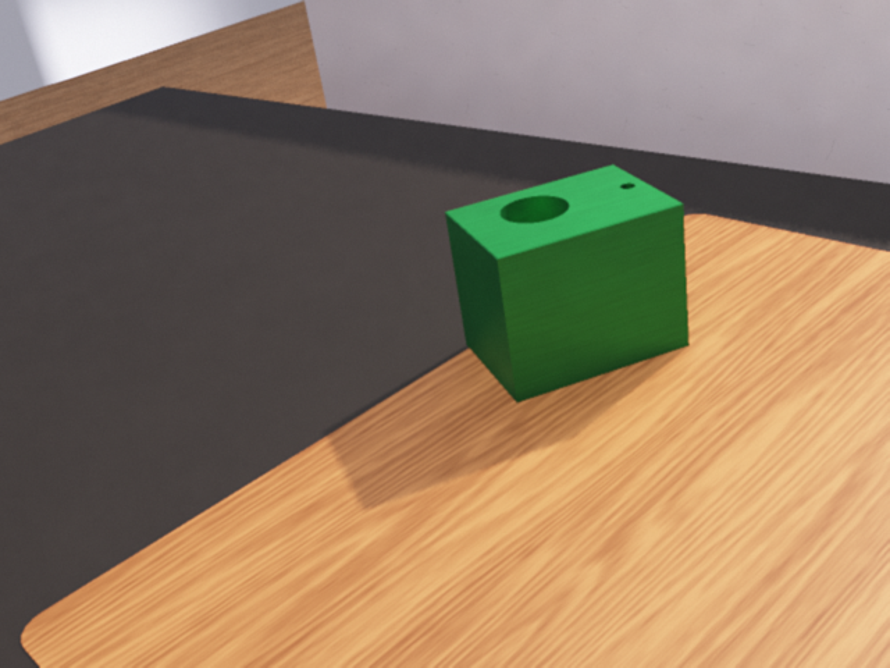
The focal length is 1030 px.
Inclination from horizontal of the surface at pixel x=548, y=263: 90°
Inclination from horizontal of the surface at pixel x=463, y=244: 90°
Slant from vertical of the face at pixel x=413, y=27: 0°
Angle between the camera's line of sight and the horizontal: 28°
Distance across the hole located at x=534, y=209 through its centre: 0.035 m
